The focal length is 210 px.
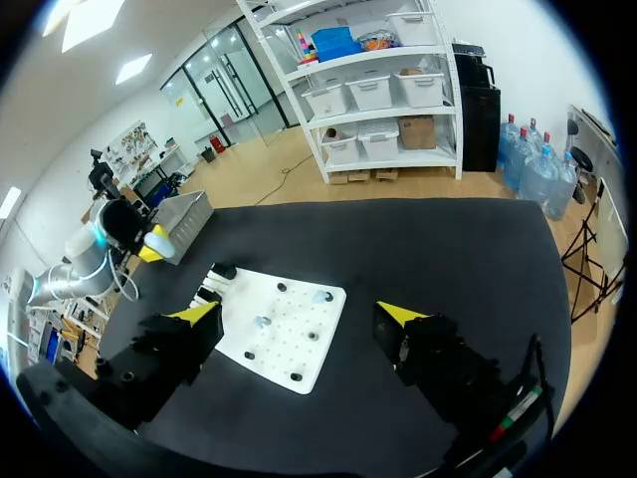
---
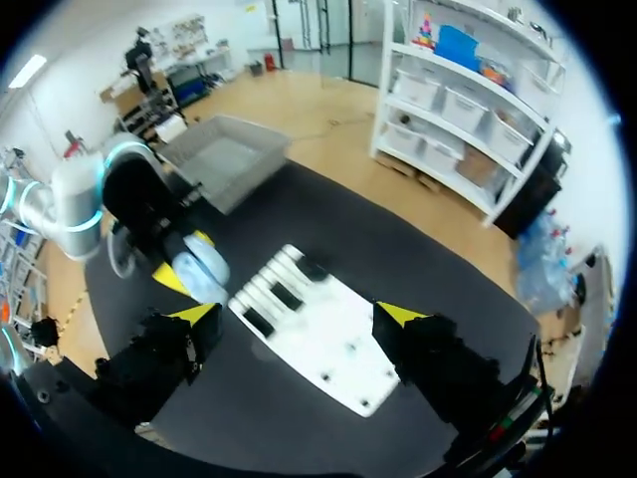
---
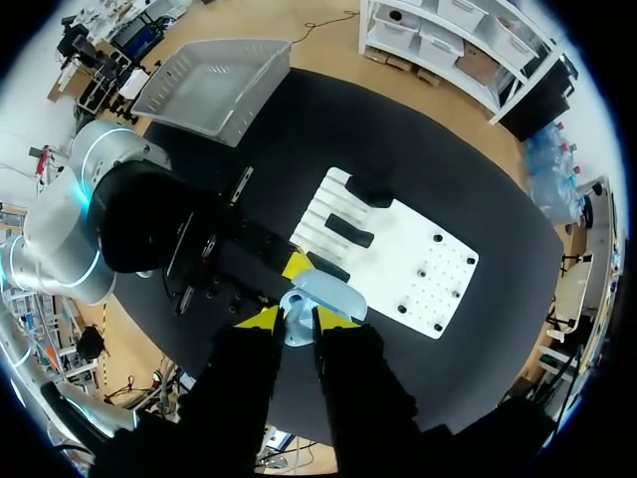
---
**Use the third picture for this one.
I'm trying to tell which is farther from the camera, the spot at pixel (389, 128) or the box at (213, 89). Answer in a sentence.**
When the spot at pixel (389, 128) and the box at (213, 89) are compared by camera distance, the farther is the box at (213, 89).

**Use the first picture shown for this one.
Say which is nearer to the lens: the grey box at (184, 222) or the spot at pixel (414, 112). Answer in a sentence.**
Comparing the grey box at (184, 222) and the spot at pixel (414, 112), the smaller distance from the camera belongs to the grey box at (184, 222).

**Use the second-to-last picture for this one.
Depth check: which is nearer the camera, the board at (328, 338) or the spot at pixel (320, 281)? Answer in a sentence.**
For the board at (328, 338) versus the spot at pixel (320, 281), closer to the camera is the board at (328, 338).

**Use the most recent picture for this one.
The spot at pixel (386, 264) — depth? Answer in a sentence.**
The spot at pixel (386, 264) sits 0.29 metres from the camera.

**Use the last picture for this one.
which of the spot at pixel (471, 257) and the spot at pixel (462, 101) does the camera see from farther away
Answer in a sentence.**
Between the spot at pixel (471, 257) and the spot at pixel (462, 101), the object deeper in the scene is the spot at pixel (462, 101).

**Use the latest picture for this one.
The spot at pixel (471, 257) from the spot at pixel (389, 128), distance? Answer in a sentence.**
In the real scene, the spot at pixel (471, 257) and the spot at pixel (389, 128) are separated by 0.26 metres, point to point.

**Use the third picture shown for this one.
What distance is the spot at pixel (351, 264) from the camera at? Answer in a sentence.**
The distance from the camera to the spot at pixel (351, 264) is 0.29 metres.

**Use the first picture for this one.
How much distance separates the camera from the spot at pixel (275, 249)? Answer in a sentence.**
Looking through the camera, the spot at pixel (275, 249) is about 0.40 metres away.

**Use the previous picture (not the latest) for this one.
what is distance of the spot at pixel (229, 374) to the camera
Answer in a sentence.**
Looking through the camera, the spot at pixel (229, 374) is about 0.27 metres away.

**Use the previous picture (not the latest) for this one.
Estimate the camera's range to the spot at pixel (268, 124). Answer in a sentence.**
The spot at pixel (268, 124) sits 2.01 metres from the camera.

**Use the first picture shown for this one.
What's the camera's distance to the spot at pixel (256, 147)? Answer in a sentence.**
The spot at pixel (256, 147) sits 3.30 metres from the camera.

